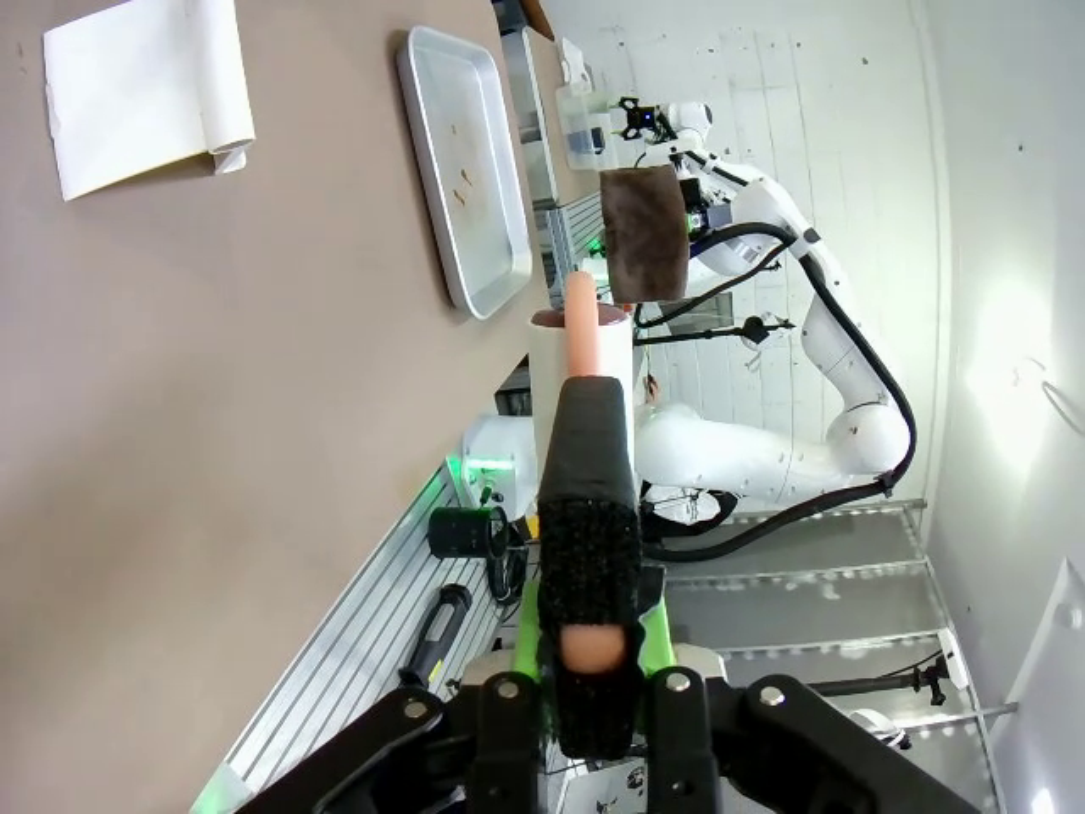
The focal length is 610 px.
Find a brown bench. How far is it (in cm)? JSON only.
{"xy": [205, 441], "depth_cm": 34.3}
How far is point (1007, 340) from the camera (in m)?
2.35
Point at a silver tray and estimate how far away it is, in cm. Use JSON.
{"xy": [484, 238], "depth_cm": 80.2}
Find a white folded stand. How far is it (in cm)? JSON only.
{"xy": [144, 87], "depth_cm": 23.7}
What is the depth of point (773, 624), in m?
3.27
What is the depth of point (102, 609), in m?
0.25
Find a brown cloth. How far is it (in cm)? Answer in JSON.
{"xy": [643, 229], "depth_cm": 71.4}
